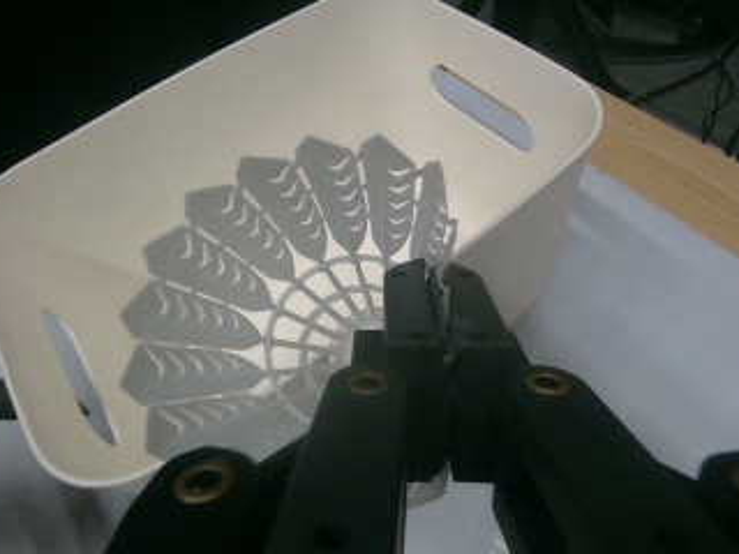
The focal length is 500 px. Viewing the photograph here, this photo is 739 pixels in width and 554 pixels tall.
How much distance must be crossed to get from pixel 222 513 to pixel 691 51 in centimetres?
172.9

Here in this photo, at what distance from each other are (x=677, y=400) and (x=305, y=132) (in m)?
0.282

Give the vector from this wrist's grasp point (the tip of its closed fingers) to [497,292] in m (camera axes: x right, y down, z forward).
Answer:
(0.052, 0.001, 0.131)

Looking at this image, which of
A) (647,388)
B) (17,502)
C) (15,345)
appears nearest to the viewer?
(15,345)

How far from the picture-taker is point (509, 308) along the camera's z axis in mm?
279

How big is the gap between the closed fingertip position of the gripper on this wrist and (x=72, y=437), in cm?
14.8

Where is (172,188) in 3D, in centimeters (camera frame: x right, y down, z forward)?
(-11.9, -5.4, 30.4)

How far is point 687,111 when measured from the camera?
126.3 centimetres

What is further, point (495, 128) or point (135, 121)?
point (495, 128)

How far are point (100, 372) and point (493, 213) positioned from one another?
24.7cm

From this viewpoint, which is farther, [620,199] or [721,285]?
[620,199]

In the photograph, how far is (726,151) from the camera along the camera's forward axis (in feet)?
3.838

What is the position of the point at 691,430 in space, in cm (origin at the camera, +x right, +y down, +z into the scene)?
(17.8, 8.5, 27.2)

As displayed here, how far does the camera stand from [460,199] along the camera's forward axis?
0.352 metres

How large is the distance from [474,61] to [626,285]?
0.571 ft

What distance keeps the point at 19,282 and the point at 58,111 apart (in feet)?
3.432

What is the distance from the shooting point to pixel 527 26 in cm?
142.2

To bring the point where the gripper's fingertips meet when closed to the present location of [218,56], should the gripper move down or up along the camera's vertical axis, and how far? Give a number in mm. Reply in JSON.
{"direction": "up", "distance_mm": 126}

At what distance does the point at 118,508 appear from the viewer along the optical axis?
0.296 meters

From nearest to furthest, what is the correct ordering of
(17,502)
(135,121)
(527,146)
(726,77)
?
(135,121) < (17,502) < (527,146) < (726,77)

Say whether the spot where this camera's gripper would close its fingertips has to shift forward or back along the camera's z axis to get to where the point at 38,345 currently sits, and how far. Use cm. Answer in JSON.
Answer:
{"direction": "forward", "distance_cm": 10.1}

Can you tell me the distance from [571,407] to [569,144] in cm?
20.6

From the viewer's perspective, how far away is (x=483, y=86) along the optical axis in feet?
0.899

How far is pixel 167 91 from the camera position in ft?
0.876

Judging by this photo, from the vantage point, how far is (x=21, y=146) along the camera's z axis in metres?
1.083

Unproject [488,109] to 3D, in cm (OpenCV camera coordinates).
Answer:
(10.3, -14.5, 43.1)

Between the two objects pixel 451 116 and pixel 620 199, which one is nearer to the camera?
pixel 451 116
